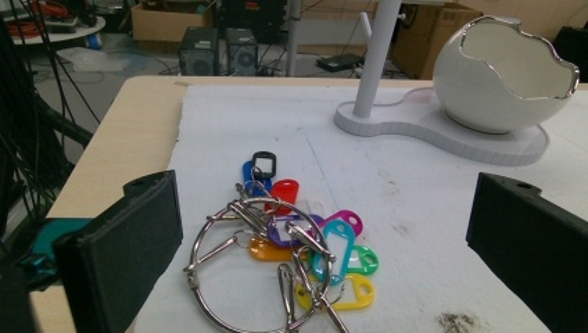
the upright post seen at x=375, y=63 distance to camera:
30 cm
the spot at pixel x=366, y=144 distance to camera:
32 cm
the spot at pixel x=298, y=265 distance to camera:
19 cm
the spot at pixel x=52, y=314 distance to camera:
18 cm
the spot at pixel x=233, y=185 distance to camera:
25 cm
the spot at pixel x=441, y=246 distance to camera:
22 cm
